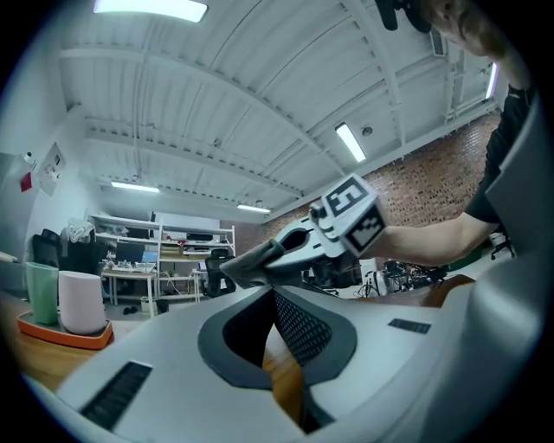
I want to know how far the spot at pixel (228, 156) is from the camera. ~2.48 m
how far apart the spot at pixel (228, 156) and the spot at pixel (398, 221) ~3.98 m
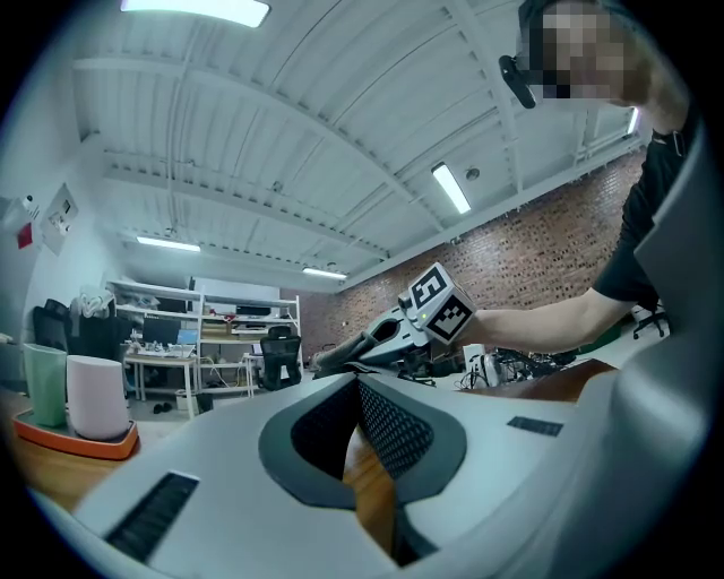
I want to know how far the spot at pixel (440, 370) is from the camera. ~2.63 m
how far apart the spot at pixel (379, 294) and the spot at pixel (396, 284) ~0.57 m
